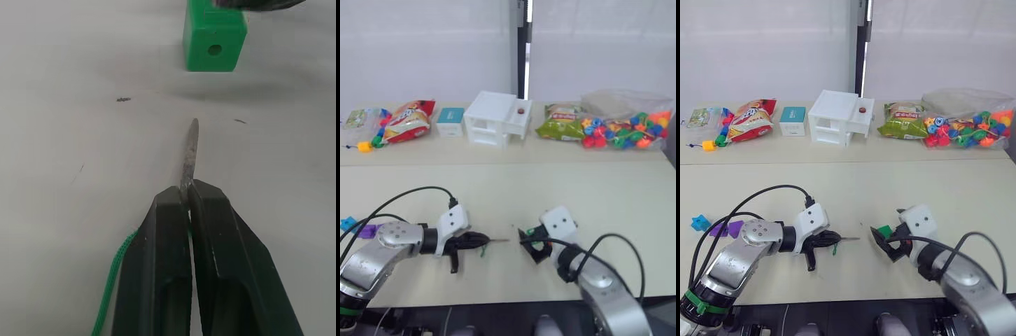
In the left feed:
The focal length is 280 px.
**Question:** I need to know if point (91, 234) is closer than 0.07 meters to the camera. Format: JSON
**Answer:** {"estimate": false}

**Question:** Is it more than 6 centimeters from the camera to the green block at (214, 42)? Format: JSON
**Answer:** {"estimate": true}

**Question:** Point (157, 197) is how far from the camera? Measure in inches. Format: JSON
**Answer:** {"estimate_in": 3.3}

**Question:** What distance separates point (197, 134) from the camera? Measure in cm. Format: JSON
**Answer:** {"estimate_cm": 14.3}

